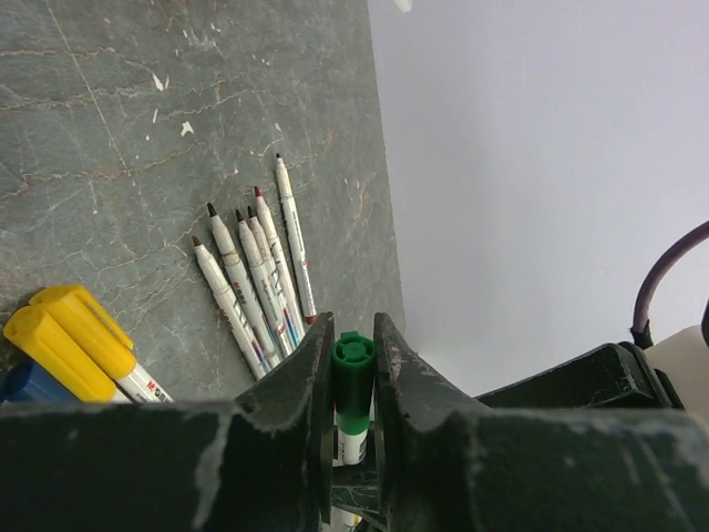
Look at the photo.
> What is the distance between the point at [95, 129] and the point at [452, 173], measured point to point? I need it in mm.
Straight line: 599mm.
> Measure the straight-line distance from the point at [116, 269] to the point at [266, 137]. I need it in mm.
About 164mm.
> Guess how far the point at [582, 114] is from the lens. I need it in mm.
It's about 632mm away.
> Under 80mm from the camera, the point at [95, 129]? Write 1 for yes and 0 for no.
0
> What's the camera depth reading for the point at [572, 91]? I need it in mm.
The point at [572, 91] sits about 630mm away.
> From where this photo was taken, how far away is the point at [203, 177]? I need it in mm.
232mm or so.
